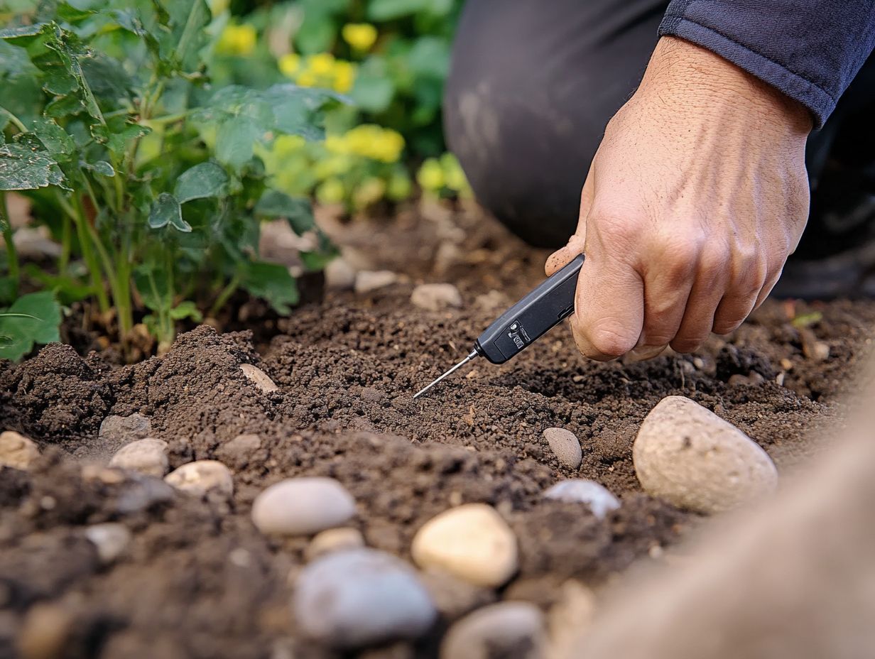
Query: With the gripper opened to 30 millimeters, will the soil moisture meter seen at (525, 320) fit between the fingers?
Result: Yep.
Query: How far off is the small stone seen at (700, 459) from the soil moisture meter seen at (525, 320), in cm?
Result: Estimated: 10.8 centimeters.
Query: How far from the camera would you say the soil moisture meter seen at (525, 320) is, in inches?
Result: Around 18.8 inches.
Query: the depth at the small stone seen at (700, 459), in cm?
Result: Approximately 39.8 centimeters.
